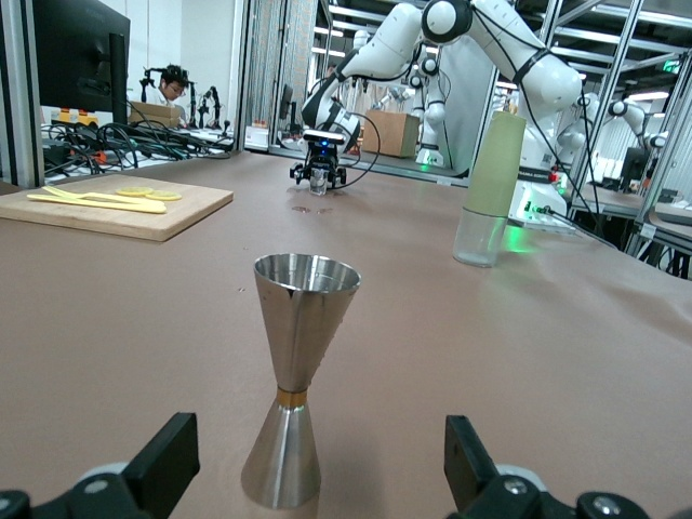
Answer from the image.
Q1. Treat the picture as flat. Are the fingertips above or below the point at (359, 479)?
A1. In the picture, the fingertips are above the point at (359, 479).

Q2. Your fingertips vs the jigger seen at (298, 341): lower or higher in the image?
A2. In the image, the fingertips appear lower than the jigger seen at (298, 341).

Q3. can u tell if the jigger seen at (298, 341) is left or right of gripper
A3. The answer is left.

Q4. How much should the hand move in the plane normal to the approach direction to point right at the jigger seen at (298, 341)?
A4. It's 0.5 inches left and 1.1 inches up in the gripper's frame.

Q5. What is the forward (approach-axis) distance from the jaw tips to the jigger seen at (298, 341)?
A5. That'd be 0.8 inches.

